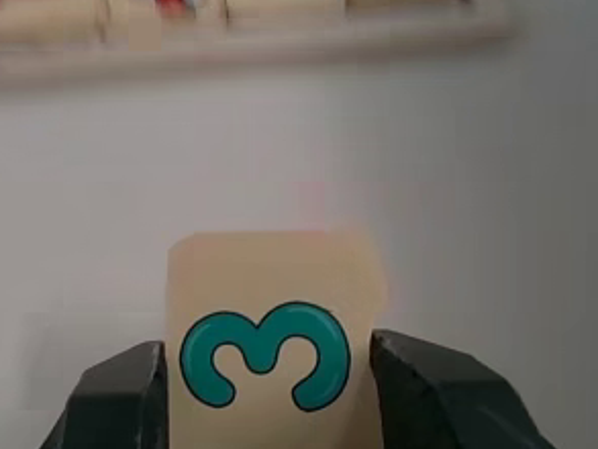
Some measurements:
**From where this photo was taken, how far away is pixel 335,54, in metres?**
0.185 metres

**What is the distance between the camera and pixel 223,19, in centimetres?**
18.4 centimetres

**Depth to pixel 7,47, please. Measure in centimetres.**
17.4 centimetres

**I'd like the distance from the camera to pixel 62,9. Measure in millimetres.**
179 millimetres

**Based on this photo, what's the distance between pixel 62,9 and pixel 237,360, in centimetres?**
11.4 centimetres

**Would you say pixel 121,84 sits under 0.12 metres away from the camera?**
no

